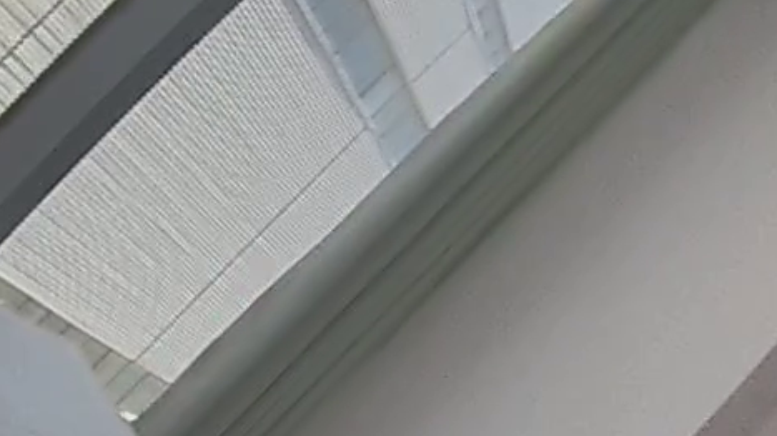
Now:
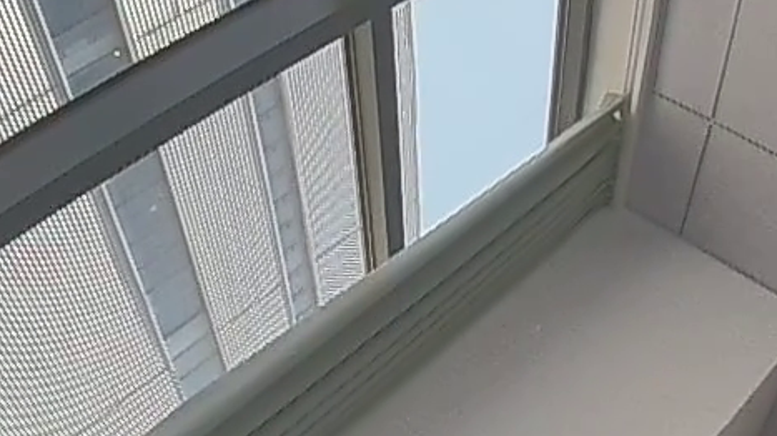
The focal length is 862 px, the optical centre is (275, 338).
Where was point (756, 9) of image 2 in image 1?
out of view
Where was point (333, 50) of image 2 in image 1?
out of view
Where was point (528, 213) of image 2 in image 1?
out of view
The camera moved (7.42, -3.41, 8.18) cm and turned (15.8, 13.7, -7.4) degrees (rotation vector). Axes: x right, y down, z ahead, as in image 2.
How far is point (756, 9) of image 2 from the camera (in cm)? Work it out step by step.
Match in image 1: out of view, so can't triangulate
Depth by eye ≈ 204.1 cm
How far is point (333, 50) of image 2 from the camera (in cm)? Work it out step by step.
Match in image 1: out of view, so can't triangulate
Depth by eye ≈ 185.4 cm
